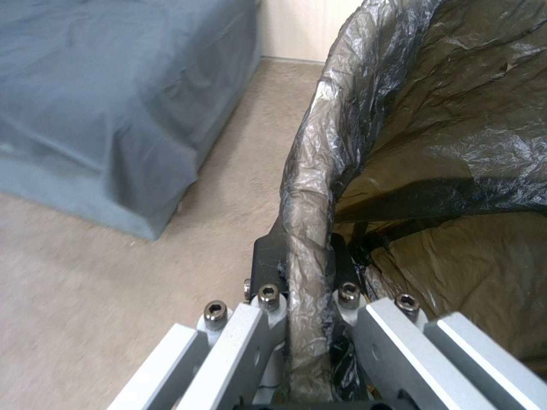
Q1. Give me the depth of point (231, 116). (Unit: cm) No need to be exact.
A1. 96

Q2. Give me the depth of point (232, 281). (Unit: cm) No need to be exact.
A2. 63

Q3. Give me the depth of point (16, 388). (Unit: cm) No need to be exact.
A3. 53

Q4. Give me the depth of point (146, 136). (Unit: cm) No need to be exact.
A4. 52

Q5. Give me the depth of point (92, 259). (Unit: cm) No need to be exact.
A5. 68

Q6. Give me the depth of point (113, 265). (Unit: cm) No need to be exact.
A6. 67

